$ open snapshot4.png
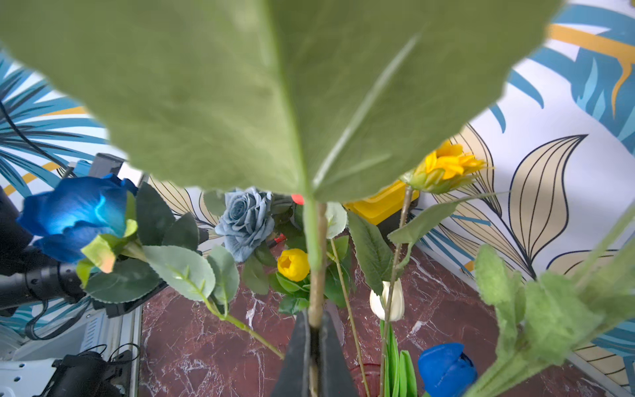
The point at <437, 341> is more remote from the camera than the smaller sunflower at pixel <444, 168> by 29.1 cm.
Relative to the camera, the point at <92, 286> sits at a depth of 15.8 cm.
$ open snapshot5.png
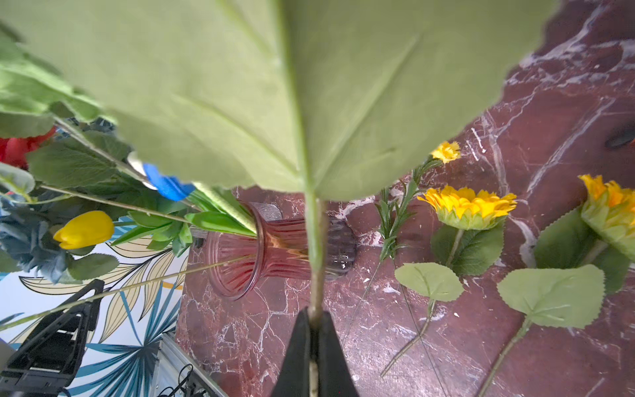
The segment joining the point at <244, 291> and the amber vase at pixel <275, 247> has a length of 4.8 cm.
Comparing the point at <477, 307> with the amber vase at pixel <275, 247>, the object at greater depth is the point at <477, 307>.
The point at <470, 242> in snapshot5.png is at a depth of 28.0 cm.
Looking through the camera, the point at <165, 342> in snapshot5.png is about 73.2 cm away.
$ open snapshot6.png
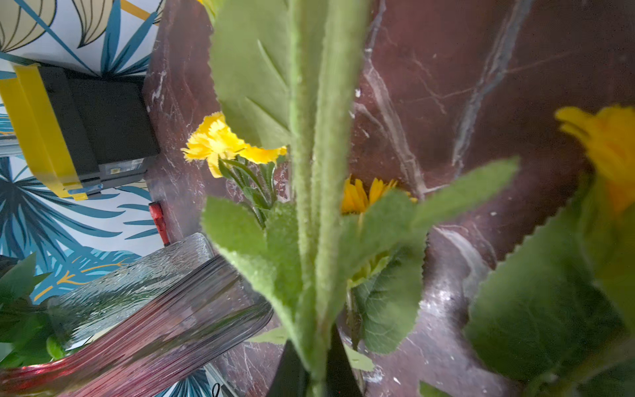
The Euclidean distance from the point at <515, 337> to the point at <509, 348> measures 0.6 cm.
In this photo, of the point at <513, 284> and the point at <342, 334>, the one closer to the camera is the point at <513, 284>.
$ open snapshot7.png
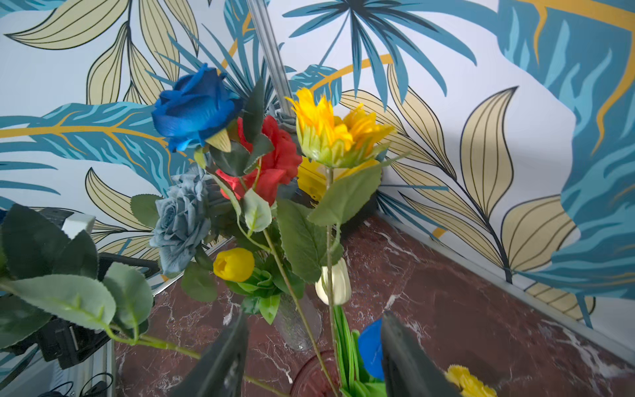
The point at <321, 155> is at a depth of 15.8 cm.
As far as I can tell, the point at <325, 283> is 21.9 cm from the camera.
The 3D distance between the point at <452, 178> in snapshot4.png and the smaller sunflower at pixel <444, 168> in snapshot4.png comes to 0.8 cm.
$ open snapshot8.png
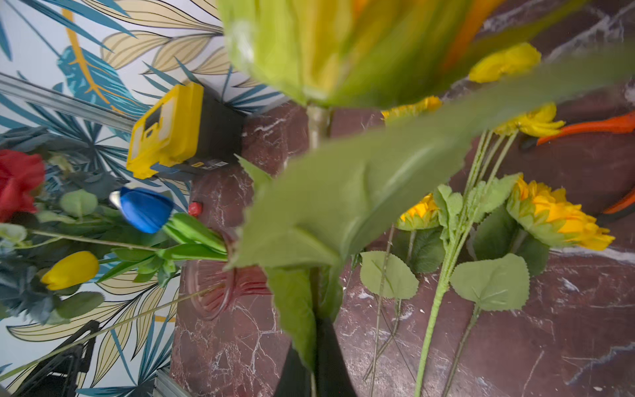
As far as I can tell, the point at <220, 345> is 56.5 cm from the camera.
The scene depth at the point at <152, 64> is 51.5 cm.
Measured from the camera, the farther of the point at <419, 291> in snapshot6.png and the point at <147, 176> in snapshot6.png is the point at <147, 176> in snapshot6.png.
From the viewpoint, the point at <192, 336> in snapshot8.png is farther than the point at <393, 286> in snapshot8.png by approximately 32.6 cm.
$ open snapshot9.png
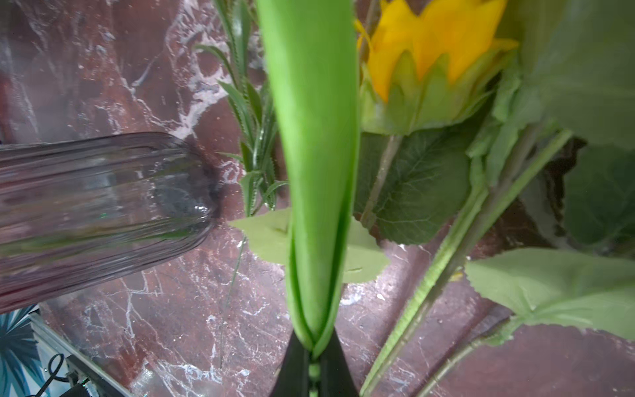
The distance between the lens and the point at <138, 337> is 32.8 cm.
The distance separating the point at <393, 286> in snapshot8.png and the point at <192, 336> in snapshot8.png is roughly 62.2 cm.
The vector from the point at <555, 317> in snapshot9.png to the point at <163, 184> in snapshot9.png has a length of 23.0 cm.
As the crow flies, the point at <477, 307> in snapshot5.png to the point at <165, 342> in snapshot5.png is 88.4 cm.
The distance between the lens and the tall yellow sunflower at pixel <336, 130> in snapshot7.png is 14.1 cm.
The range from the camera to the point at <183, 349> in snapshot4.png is 51.5 cm.
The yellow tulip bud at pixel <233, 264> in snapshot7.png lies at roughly 22.2 cm from the camera.
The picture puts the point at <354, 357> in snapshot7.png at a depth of 21.5 cm.
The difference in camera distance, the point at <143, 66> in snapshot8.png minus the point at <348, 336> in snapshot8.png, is 15.0 cm.
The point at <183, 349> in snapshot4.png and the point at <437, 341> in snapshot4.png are 55.5 cm apart.
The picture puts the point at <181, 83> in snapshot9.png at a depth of 19.6 cm.
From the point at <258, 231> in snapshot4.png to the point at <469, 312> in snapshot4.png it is 49.1 cm.
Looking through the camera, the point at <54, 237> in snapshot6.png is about 60.2 cm away.
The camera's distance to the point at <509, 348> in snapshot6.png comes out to 9.5 cm.
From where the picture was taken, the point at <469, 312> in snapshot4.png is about 47.3 cm away.
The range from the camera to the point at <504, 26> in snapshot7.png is 28.4 cm.
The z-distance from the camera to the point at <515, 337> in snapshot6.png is 9.3 cm.
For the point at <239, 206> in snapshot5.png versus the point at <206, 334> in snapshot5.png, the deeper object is the point at <206, 334> in snapshot5.png.
